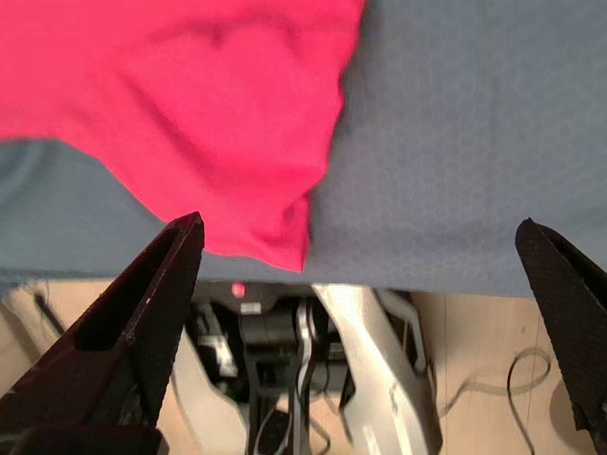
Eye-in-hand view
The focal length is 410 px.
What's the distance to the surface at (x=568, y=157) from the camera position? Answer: Approximately 0.188 metres
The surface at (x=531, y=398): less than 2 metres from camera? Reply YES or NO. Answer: YES
